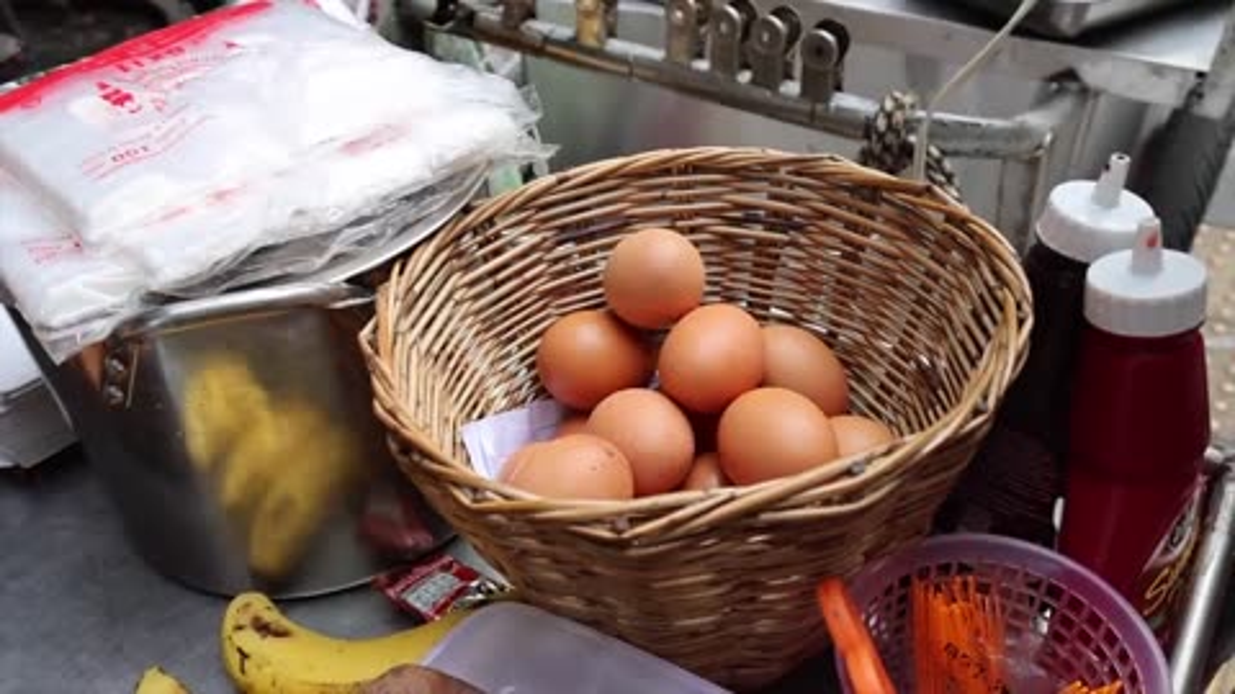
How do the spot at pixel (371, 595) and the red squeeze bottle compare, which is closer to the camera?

The red squeeze bottle.

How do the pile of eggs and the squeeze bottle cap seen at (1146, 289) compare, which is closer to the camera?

The squeeze bottle cap.

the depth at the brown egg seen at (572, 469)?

Around 0.787 m.

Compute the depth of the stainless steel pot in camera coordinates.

Around 0.880 m.

